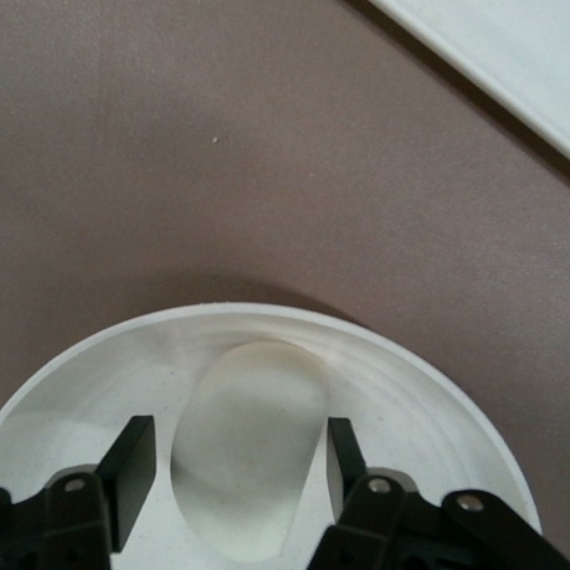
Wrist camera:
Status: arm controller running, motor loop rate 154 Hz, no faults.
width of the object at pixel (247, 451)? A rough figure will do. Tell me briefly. Probably around 4 cm.
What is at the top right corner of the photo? It is the straight edge of a flat white object lying on the brown surface.
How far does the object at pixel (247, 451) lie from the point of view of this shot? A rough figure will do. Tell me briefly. Looks like 14 cm.
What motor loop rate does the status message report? The reported motor loop rate is 154 Hz.
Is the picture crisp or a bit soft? The picture is a bit soft and grainy, with muted colours.
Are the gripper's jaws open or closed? The jaws are open, with a gap between them.
